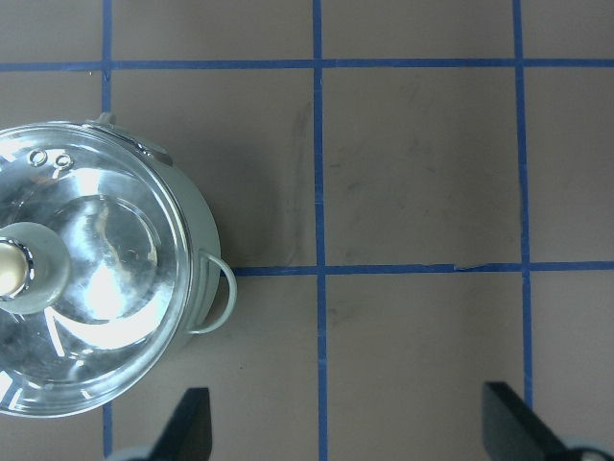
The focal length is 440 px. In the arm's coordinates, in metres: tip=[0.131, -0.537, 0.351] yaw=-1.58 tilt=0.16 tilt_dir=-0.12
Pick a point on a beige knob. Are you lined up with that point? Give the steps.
Beige knob: at (13, 263)
Spot straight below the gripper: (315, 302)
Offset right in the picture ~ -0.214 m
Offset up in the picture ~ 0.048 m
Picture right, in the arm's axes = (cos(yaw), sin(yaw)) = (cos(-1.58), sin(-1.58)) = (-0.009, -1.000)
Picture up, in the arm's axes = (-sin(yaw), cos(yaw)) = (1.000, -0.009)
Move = offset right * picture right + offset up * picture up = -0.214 * (-0.009, -1.000) + 0.048 * (1.000, -0.009) = (0.050, 0.214) m
Goal = tip + move = (0.131, -0.537) + (0.050, 0.214) = (0.181, -0.323) m
Distance to move = sqrt(0.050**2 + 0.214**2) = 0.220 m
Lined up (within 0.02 m)? 0.220 >= 0.02, so no
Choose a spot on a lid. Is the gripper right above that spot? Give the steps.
Lid: at (94, 254)
Spot straight below the gripper: (315, 302)
Offset right in the picture ~ -0.222 m
Offset up in the picture ~ 0.056 m
Picture right, in the arm's axes = (cos(yaw), sin(yaw)) = (cos(-1.58), sin(-1.58)) = (-0.009, -1.000)
Picture up, in the arm's axes = (-sin(yaw), cos(yaw)) = (1.000, -0.009)
Move = offset right * picture right + offset up * picture up = -0.222 * (-0.009, -1.000) + 0.056 * (1.000, -0.009) = (0.058, 0.221) m
Goal = tip + move = (0.131, -0.537) + (0.058, 0.221) = (0.189, -0.316) m
Distance to move = sqrt(0.058**2 + 0.221**2) = 0.228 m
Lined up (within 0.02 m)? 0.228 >= 0.02, so no
